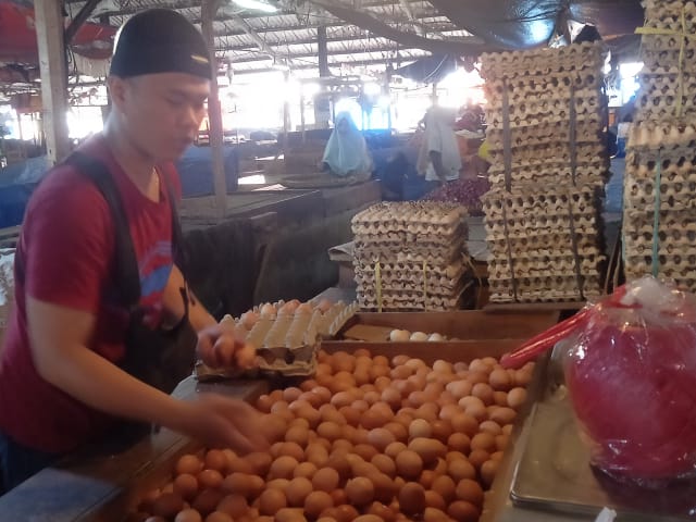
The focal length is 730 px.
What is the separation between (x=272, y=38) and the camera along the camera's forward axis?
23626 millimetres

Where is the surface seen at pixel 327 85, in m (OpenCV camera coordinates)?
(-0.51, -4.33, 17.96)

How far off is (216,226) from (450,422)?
196 inches

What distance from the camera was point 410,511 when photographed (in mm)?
2062

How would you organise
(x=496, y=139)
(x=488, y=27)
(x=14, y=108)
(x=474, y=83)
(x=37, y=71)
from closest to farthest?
(x=496, y=139) < (x=488, y=27) < (x=37, y=71) < (x=14, y=108) < (x=474, y=83)

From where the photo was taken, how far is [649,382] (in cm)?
171

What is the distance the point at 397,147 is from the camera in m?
16.5

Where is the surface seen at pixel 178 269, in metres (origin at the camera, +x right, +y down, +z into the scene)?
(-0.53, 0.03, 2.26)

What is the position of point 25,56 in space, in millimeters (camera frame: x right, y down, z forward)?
(-3817, -2428, 8405)

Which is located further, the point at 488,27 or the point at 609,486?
the point at 488,27

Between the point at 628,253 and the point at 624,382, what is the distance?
5.72ft

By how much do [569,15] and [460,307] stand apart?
13.9 ft

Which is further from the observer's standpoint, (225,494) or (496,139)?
(496,139)

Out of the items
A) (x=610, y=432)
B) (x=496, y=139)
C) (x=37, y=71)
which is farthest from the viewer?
(x=37, y=71)

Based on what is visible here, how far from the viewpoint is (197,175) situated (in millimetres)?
10501

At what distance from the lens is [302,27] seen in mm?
20553

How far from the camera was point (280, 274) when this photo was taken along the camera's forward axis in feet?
27.0

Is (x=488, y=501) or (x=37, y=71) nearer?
(x=488, y=501)

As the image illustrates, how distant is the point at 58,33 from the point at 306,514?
5.11 meters

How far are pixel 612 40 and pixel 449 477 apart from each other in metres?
7.07

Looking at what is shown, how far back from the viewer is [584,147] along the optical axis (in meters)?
3.87

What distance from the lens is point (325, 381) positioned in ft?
9.26

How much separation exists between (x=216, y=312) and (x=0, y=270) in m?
3.06
